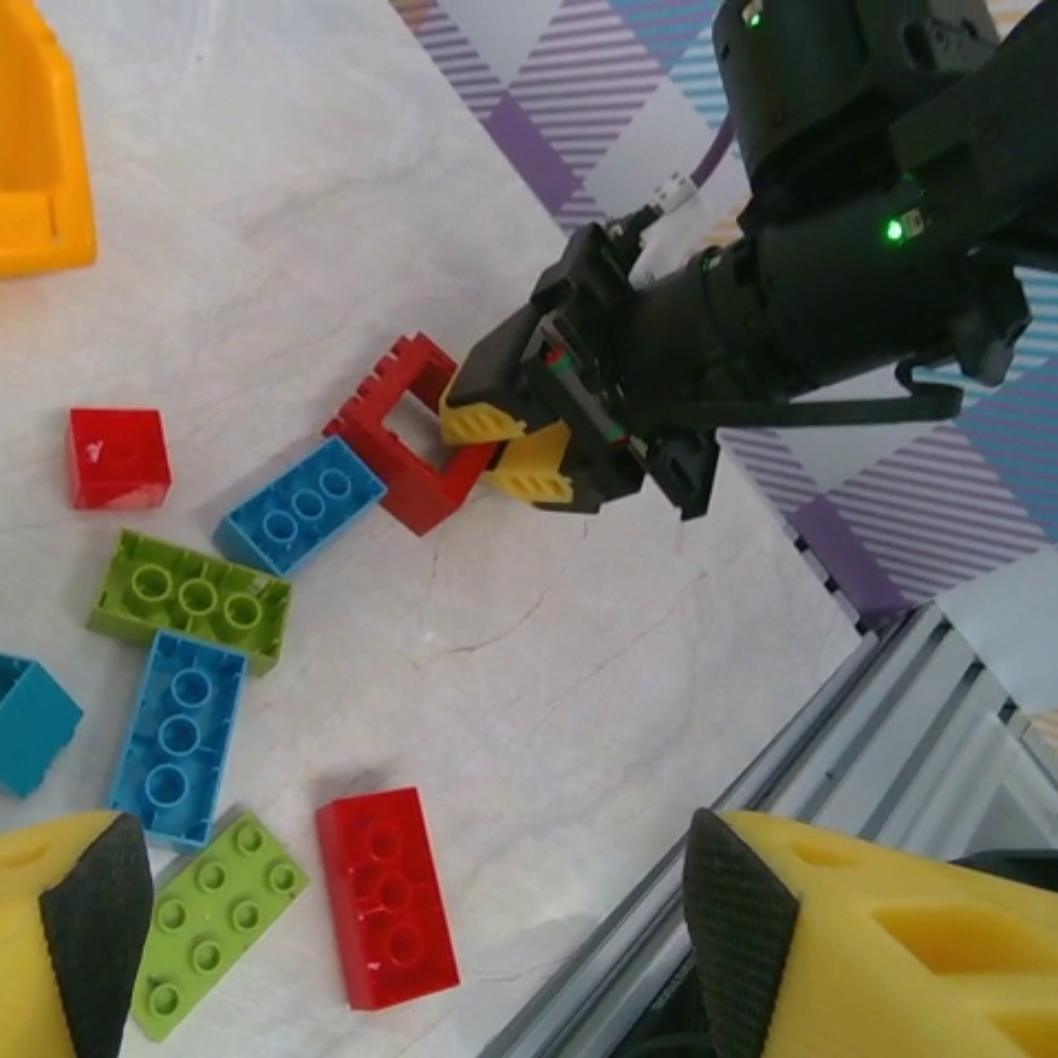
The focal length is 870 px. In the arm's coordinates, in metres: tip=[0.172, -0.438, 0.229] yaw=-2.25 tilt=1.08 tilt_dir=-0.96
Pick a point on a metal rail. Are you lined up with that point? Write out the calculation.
Metal rail: pixel (776, 794)
Spot straight below the gripper: (86, 991)
Offset right in the picture ≈ 0.295 m
Offset up in the picture ≈ 0.089 m
Picture right, in the arm's axes = (cos(yaw), sin(yaw)) = (cos(-2.25), sin(-2.25)) = (-0.628, -0.778)
Picture up, in the arm's axes = (-sin(yaw), cos(yaw)) = (0.778, -0.628)
Move = offset right × picture right + offset up × picture up = 0.295 × (-0.628, -0.778) + 0.089 × (0.778, -0.628) = (-0.116, -0.285) m
New position = tip + move = (0.172, -0.438) + (-0.116, -0.285) = (0.056, -0.723) m
Length of the move = √((-0.116)² + (-0.285)²) = 0.308 m
Lined up (within 0.02 m)? 0.308 ≥ 0.02, so no
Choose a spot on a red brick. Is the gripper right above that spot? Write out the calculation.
Red brick: pixel (386, 893)
Spot straight below the gripper: (86, 991)
Offset right in the picture ≈ 0.086 m
Offset up in the picture ≈ 0.030 m
Picture right, in the arm's axes = (cos(yaw), sin(yaw)) = (cos(-2.25), sin(-2.25)) = (-0.628, -0.778)
Picture up, in the arm's axes = (-sin(yaw), cos(yaw)) = (0.778, -0.628)
Move = offset right × picture right + offset up × picture up = 0.086 × (-0.628, -0.778) + 0.030 × (0.778, -0.628) = (-0.031, -0.086) m
New position = tip + move = (0.172, -0.438) + (-0.031, -0.086) = (0.141, -0.524) m
Length of the move = √((-0.031)² + (-0.086)²) = 0.091 m
Lined up (within 0.02 m)? 0.091 ≥ 0.02, so no
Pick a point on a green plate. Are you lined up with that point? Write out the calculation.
Green plate: pixel (219, 922)
Spot straight below the gripper: (86, 991)
Offset right in the picture ≈ 0.034 m
Offset up in the picture ≈ 0.020 m
Picture right, in the arm's axes = (cos(yaw), sin(yaw)) = (cos(-2.25), sin(-2.25)) = (-0.628, -0.778)
Picture up, in the arm's axes = (-sin(yaw), cos(yaw)) = (0.778, -0.628)
Move = offset right × picture right + offset up × picture up = 0.034 × (-0.628, -0.778) + 0.020 × (0.778, -0.628) = (-0.006, -0.039) m
New position = tip + move = (0.172, -0.438) + (-0.006, -0.039) = (0.166, -0.477) m
Length of the move = √((-0.006)² + (-0.039)²) = 0.039 m
Lined up (within 0.02 m)? 0.039 ≥ 0.02, so no
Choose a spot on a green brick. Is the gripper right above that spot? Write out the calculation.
Green brick: pixel (188, 600)
Spot straight below the gripper: (86, 991)
Offset right in the picture ≈ 0.010 m
Offset up in the picture ≈ 0.123 m
Picture right, in the arm's axes = (cos(yaw), sin(yaw)) = (cos(-2.25), sin(-2.25)) = (-0.628, -0.778)
Picture up, in the arm's axes = (-sin(yaw), cos(yaw)) = (0.778, -0.628)
Move = offset right × picture right + offset up × picture up = 0.010 × (-0.628, -0.778) + 0.123 × (0.778, -0.628) = (0.089, -0.085) m
New position = tip + move = (0.172, -0.438) + (0.089, -0.085) = (0.261, -0.523) m
Length of the move = √(0.089² + (-0.085)²) = 0.123 m
Lined up (within 0.02 m)? 0.123 ≥ 0.02, so no
